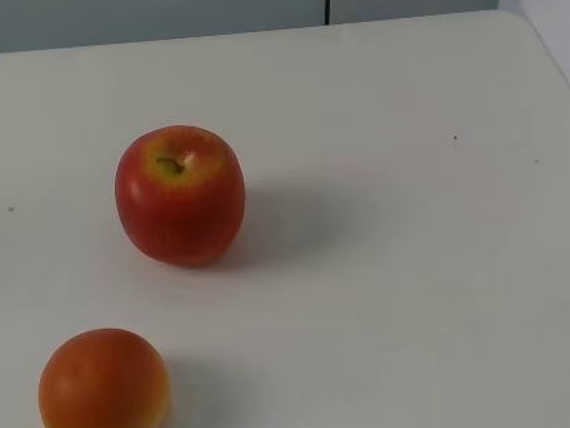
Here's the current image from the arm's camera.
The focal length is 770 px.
1. From where this photo was taken, how far away is the spot at (53, 161) in millimetres? Format: JSON
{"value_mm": 560}
2. In this picture, how far from the camera is the apple @ (179, 194) in millimetres? Format: JSON
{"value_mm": 446}
3. dist the spot at (53, 161) to the apple @ (179, 194) in millimetres? Format: JSON
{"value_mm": 157}
4. Estimate the camera's range to the spot at (481, 45). Give it in millimetres. Format: JSON
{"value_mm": 656}
5. Nearer to camera: the spot at (134, 32), or the spot at (557, 415)? Format: JSON
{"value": "spot at (557, 415)"}
6. Of the two, the spot at (501, 40) and the spot at (370, 339), which is closest to the camera? Format: JSON
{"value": "spot at (370, 339)"}
